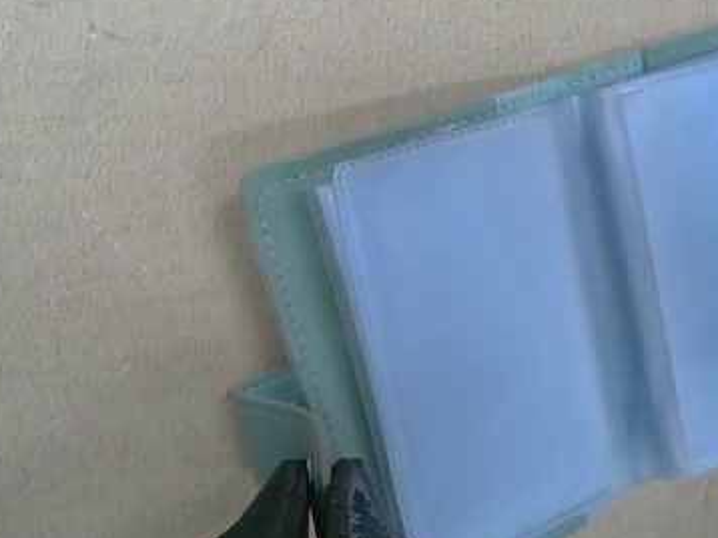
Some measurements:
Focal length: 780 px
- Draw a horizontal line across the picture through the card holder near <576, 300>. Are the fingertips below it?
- Yes.
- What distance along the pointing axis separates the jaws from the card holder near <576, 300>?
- 44 mm.
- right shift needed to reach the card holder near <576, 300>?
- Yes
